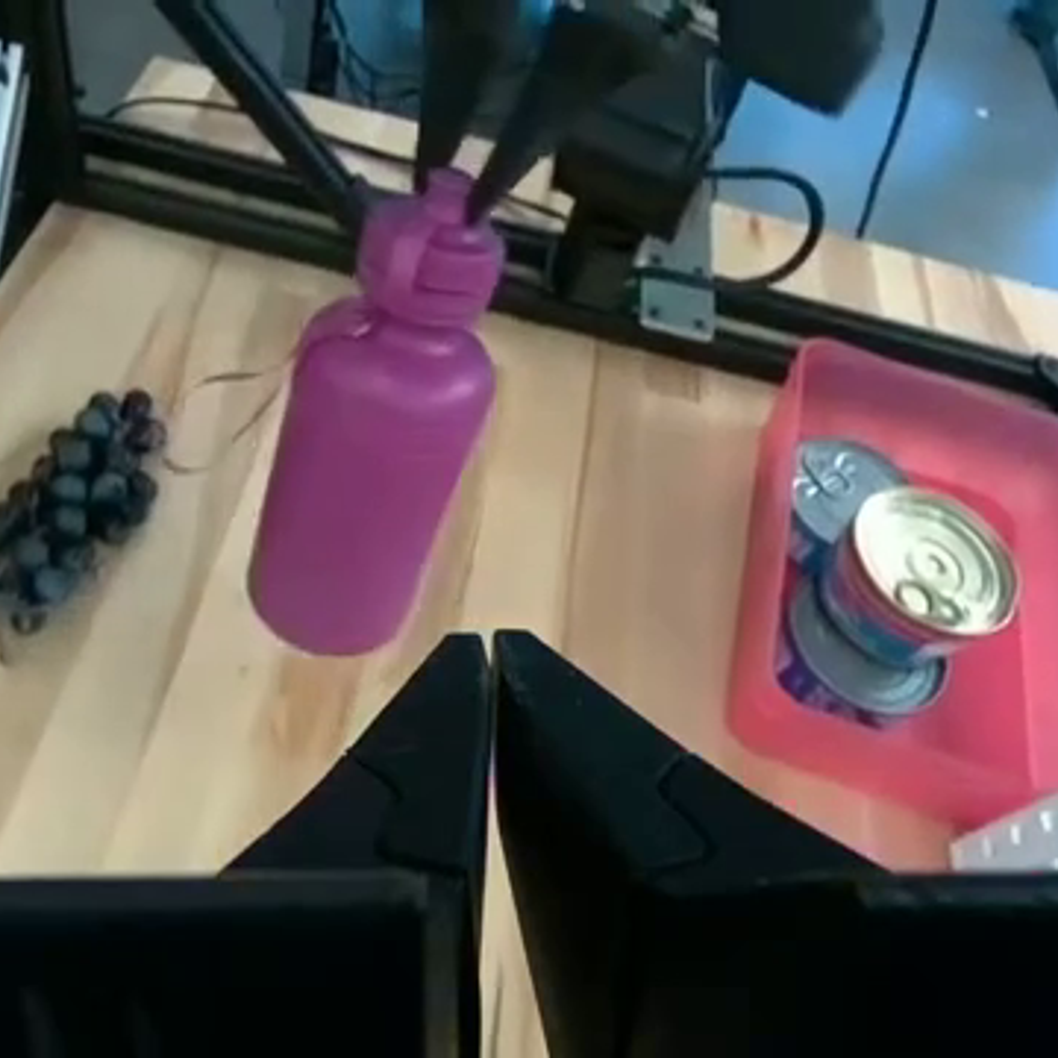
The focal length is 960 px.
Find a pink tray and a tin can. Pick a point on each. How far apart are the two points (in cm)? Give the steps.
Pink tray: pixel (1030, 721), depth ~ 51.8 cm
Tin can: pixel (921, 586), depth ~ 46.3 cm
Difference across the image ~ 11.9 cm
Depth difference = 51.8 - 46.3 = 5.5 cm
Distance = sqrt(difference across the image**2 + depth difference**2) = sqrt(11.9**2 + 5.5**2) = 13.1 cm
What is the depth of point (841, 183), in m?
2.383
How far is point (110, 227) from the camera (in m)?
0.624
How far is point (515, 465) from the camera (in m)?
0.565
